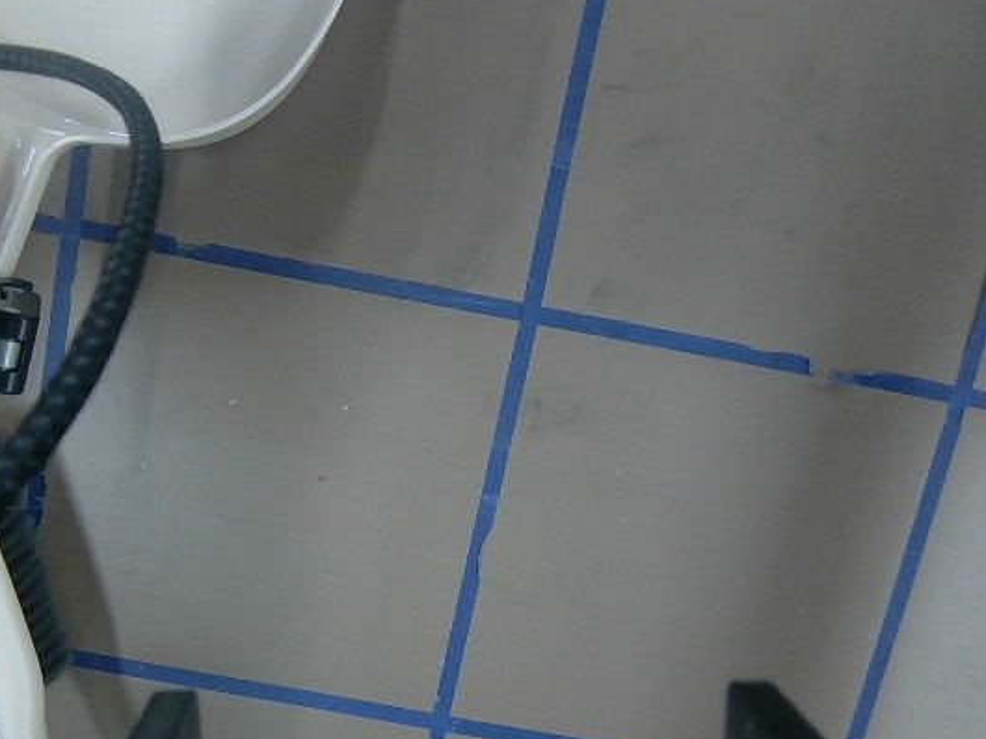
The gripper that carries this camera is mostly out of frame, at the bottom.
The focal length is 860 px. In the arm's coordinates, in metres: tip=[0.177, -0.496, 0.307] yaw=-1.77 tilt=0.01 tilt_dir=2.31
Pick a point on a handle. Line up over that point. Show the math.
Handle: at (13, 161)
Going straight down, the gripper lands at: (425, 442)
Error right in the picture ≈ -0.182 m
Error up in the picture ≈ 0.141 m
Picture right, in the arm's axes = (cos(yaw), sin(yaw)) = (cos(-1.77), sin(-1.77)) = (-0.198, -0.980)
Picture up, in the arm's axes = (-sin(yaw), cos(yaw)) = (0.980, -0.198)
Move = error right × picture right + error up × picture up = -0.182 × (-0.198, -0.980) + 0.141 × (0.980, -0.198) = (0.174, 0.150) m
Goal = tip + move = (0.177, -0.496) + (0.174, 0.150) = (0.351, -0.346) m
Distance to move = √(0.174² + 0.150²) = 0.230 m
Lined up to begin with (within 0.02 m)? 0.230 ≥ 0.02, so no
